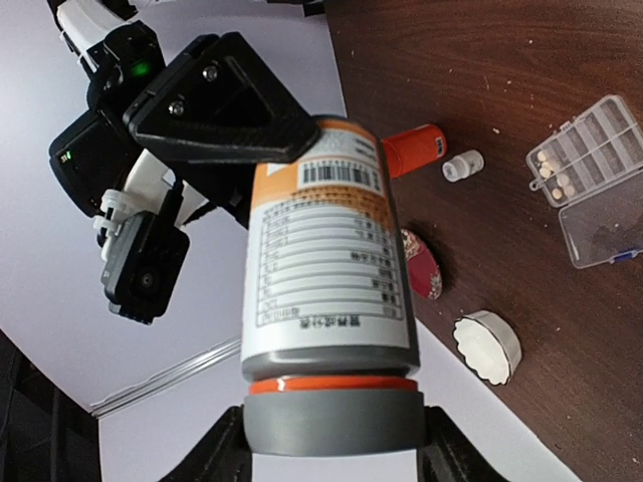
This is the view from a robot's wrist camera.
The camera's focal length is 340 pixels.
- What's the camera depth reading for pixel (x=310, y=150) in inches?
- 4.1 inches
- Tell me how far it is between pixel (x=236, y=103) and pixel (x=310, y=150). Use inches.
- 2.3 inches
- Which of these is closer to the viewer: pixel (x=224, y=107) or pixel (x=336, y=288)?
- pixel (x=336, y=288)
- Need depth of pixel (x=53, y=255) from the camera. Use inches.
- 21.5 inches
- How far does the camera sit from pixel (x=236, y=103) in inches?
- 5.4 inches
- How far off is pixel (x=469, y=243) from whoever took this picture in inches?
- 19.4 inches
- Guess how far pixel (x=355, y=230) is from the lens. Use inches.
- 3.6 inches
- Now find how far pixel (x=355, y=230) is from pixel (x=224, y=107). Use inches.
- 3.5 inches
